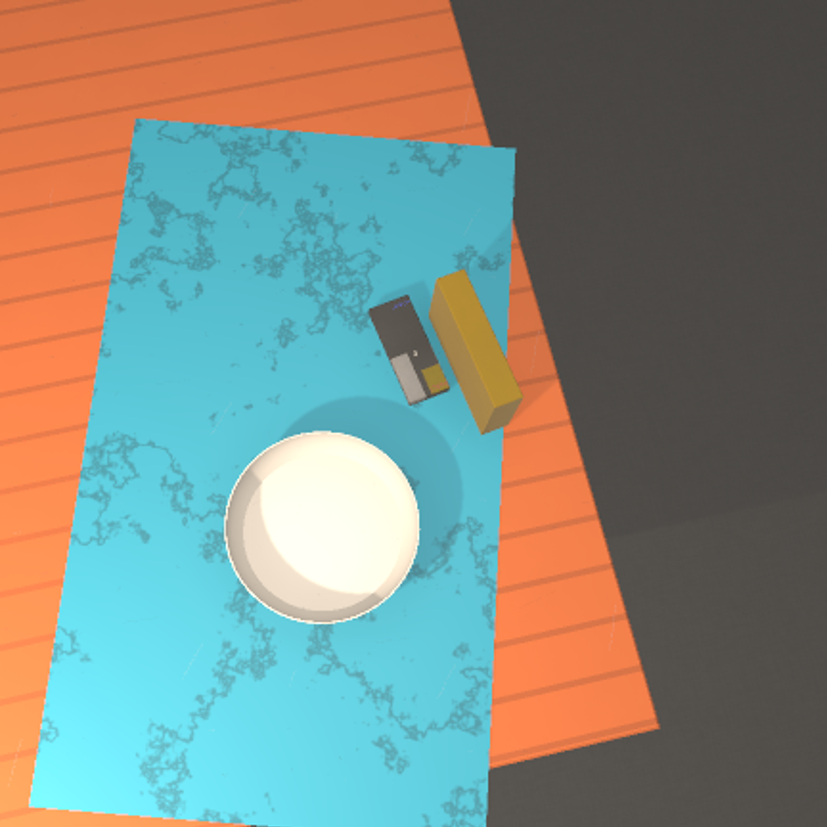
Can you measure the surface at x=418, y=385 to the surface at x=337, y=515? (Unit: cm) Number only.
12.3
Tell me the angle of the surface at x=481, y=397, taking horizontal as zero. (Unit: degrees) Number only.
88
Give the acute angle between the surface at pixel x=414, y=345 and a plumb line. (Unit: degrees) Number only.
90
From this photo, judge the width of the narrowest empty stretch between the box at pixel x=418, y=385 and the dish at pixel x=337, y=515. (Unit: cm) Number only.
5.2
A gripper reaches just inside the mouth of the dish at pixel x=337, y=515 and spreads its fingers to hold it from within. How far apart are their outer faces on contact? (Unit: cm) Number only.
14.5
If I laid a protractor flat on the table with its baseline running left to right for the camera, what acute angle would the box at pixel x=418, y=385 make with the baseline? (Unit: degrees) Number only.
67
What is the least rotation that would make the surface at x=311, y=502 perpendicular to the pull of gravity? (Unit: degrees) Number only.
0
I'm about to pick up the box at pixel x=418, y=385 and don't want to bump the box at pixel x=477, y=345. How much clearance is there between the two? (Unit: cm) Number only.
1.0
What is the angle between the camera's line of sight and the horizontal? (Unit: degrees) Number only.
72
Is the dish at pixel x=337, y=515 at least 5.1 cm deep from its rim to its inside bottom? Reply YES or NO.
NO
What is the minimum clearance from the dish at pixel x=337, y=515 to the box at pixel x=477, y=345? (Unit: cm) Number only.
7.5
